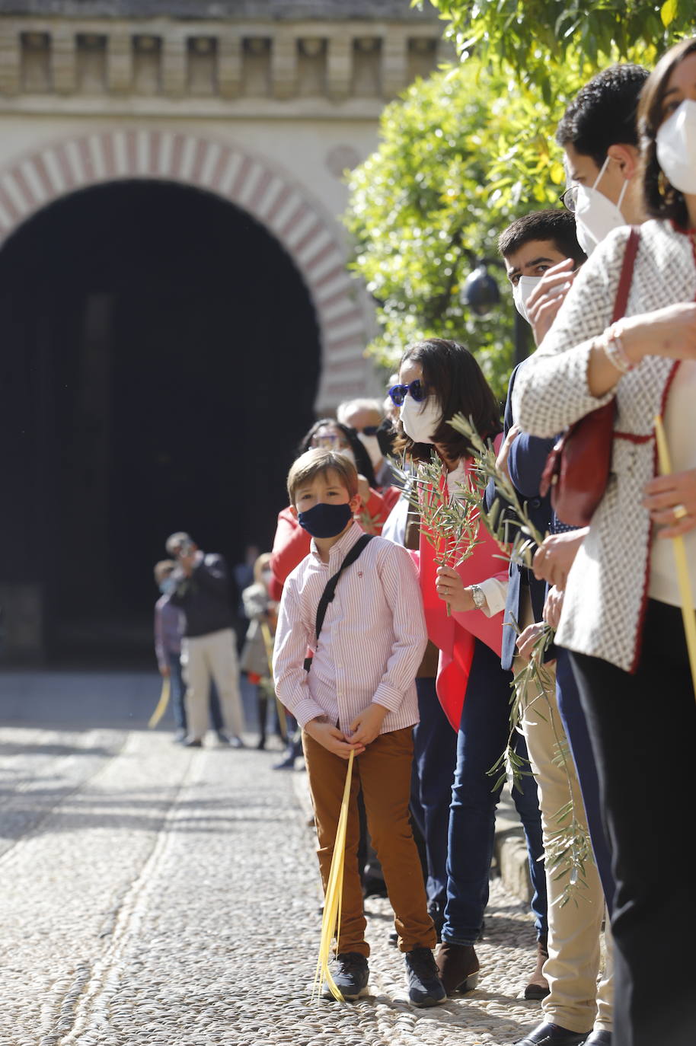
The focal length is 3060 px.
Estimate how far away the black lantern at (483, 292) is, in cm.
1951.6
